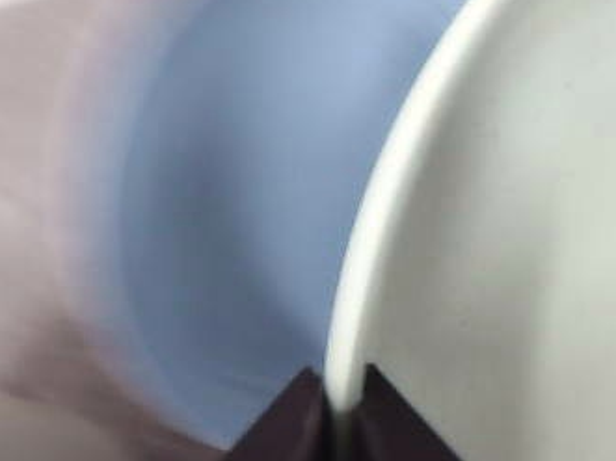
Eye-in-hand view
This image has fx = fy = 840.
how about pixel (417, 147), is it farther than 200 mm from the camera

No

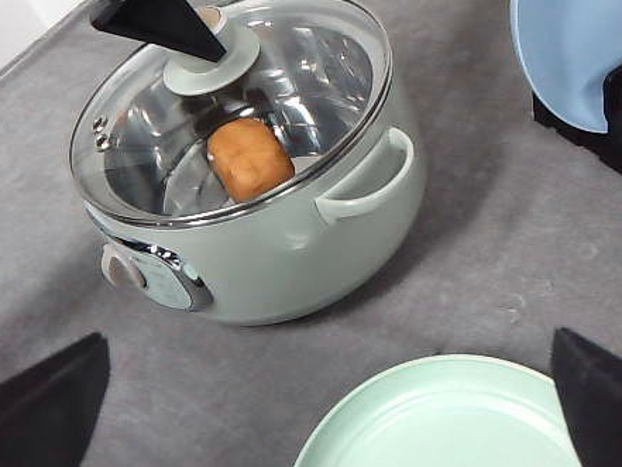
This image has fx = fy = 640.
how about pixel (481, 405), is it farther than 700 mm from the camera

No

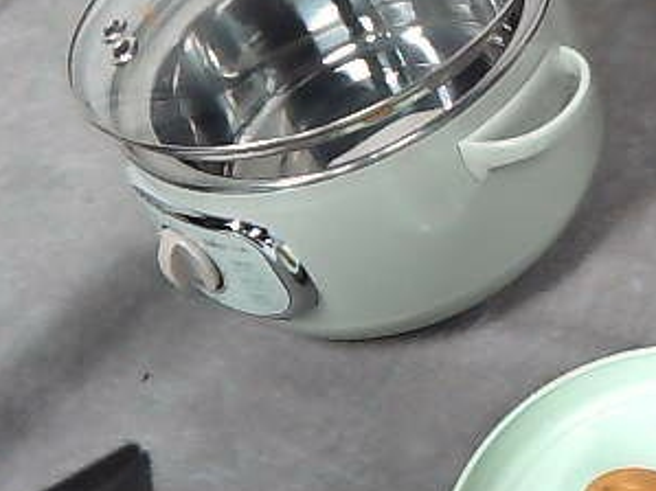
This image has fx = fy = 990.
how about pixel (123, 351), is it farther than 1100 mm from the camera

No

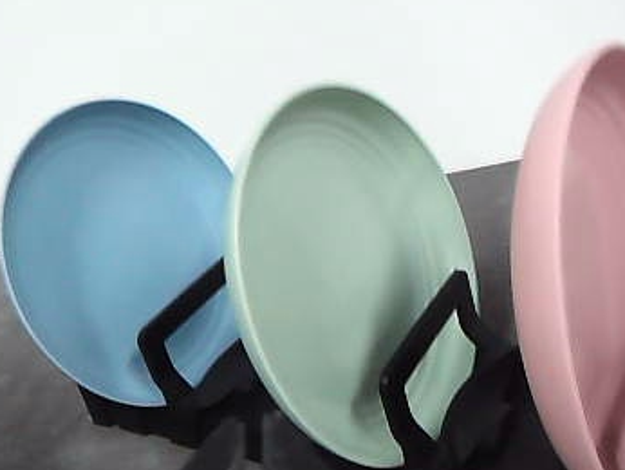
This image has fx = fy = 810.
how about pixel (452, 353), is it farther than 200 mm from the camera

Yes

